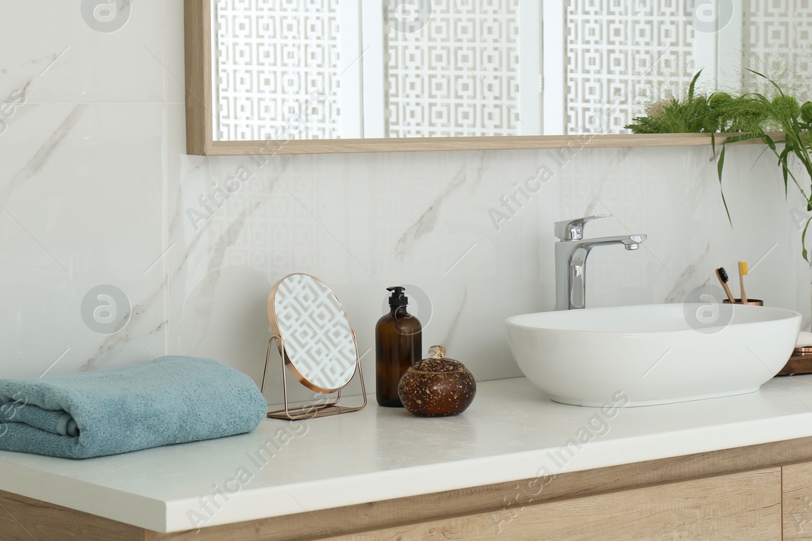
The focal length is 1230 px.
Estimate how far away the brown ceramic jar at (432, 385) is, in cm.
173.4
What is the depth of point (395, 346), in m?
1.854
